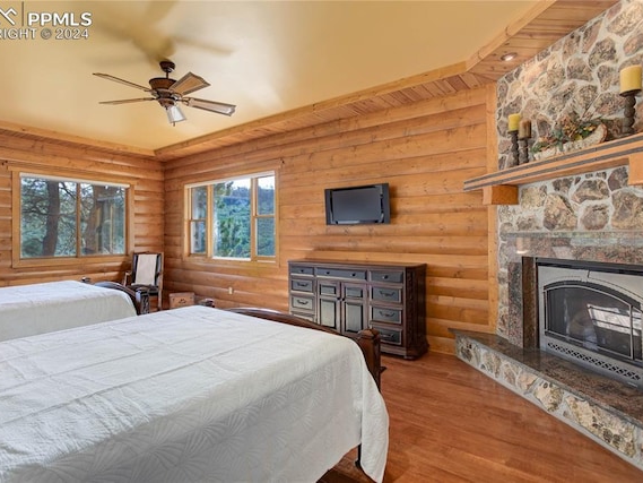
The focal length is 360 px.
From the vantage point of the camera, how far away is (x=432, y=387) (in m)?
3.01

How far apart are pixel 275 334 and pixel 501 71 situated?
3.11 meters

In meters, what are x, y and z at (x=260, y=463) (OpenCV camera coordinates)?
(-0.21, 0.74, 1.21)

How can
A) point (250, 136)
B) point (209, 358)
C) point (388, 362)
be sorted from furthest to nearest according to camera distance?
point (250, 136)
point (388, 362)
point (209, 358)

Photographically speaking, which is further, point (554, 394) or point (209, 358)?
point (554, 394)

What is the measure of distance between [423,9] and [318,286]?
9.22ft

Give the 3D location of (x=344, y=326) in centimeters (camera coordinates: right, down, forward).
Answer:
(25, 94, 402)

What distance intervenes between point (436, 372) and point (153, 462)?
2.87 m

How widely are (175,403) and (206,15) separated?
2467mm

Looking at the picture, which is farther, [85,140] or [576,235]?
[85,140]

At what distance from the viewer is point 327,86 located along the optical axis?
147 inches

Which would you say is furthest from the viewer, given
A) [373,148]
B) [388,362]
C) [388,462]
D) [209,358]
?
[373,148]

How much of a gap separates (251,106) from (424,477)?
3930mm

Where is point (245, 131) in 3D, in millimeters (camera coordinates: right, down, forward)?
(-1054, -1517, 4984)

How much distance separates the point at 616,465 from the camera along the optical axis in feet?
6.62

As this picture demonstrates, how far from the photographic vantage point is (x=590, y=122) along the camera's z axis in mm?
2445

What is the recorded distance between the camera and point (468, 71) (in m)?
3.28

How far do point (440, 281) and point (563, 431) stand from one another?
175cm

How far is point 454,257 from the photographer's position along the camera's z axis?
12.4ft

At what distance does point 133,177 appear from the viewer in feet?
20.9

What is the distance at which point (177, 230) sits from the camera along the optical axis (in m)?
6.64

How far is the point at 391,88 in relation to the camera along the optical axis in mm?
3667

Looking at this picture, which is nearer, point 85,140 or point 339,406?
point 339,406
